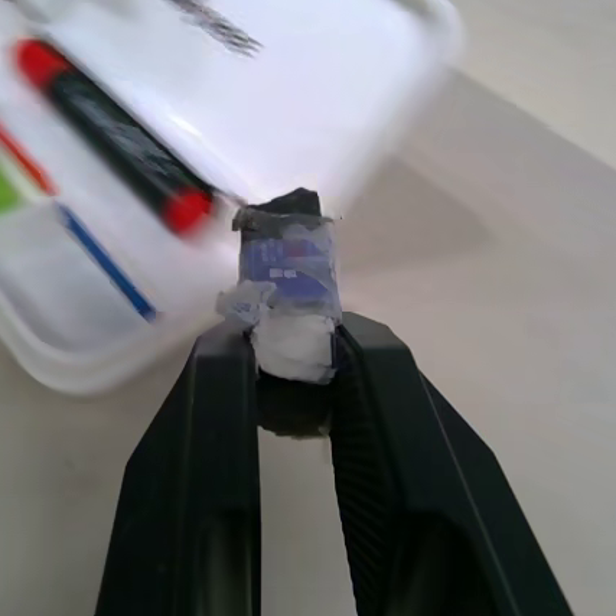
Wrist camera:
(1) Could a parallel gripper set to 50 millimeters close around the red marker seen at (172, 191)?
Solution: yes
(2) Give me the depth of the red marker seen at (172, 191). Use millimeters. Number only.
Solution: 201
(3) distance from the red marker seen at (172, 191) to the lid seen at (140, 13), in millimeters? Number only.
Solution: 84
